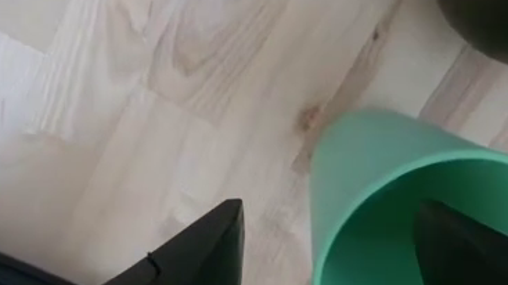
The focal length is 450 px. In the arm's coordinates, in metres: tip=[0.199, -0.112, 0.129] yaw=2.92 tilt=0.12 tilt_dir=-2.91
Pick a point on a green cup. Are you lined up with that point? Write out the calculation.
Green cup: pixel (389, 162)
Spot straight below the gripper: (281, 104)
Error right in the picture ≈ 0.024 m
Error up in the picture ≈ 0.004 m
Picture right, in the arm's axes = (cos(yaw), sin(yaw)) = (cos(2.92), sin(2.92)) = (-0.976, 0.220)
Picture up, in the arm's axes = (-sin(yaw), cos(yaw)) = (-0.220, -0.976)
Move = error right · picture right + error up · picture up = 0.024 · (-0.976, 0.220) + 0.004 · (-0.220, -0.976) = (-0.024, 0.001) m
Goal = tip + move = (0.199, -0.112) + (-0.024, 0.001) = (0.175, -0.111) m
Length of the move = √((-0.024)² + 0.001²) = 0.024 m
Lined up (within 0.02 m)? 0.024 ≥ 0.02, so no
